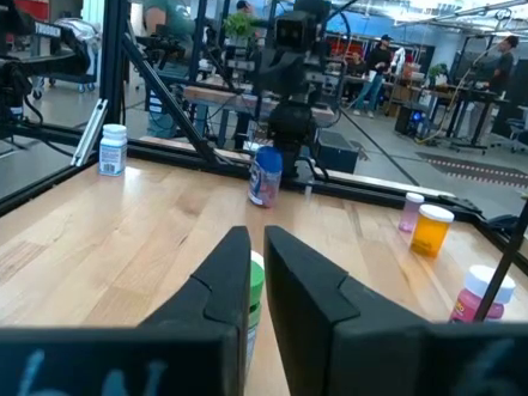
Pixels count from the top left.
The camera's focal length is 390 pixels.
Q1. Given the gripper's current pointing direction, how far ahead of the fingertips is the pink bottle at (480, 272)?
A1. I'd say 8.6 inches.

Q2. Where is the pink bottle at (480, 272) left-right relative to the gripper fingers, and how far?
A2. Best guess: 9.3 inches to the right.

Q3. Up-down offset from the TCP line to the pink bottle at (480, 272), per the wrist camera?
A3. Target offset 6.2 inches down.

